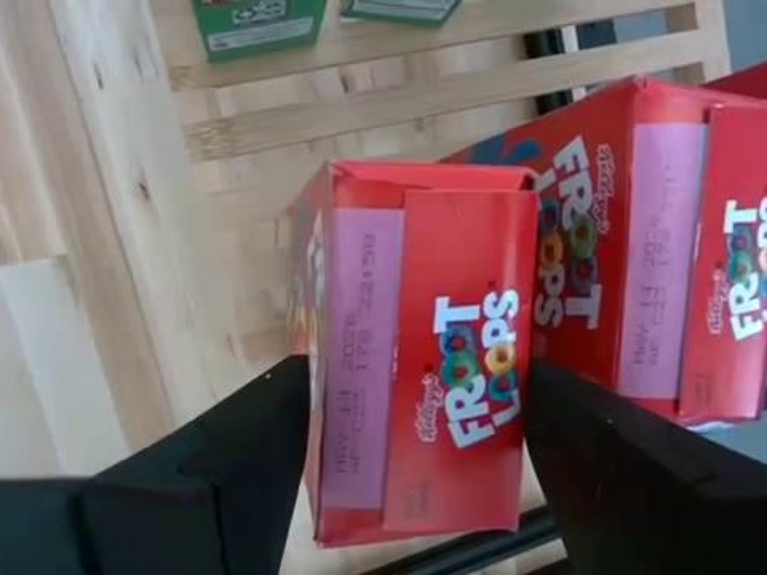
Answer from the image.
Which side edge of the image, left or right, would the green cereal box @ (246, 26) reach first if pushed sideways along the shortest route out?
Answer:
Left.
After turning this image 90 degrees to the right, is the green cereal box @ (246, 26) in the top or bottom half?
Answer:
Top.
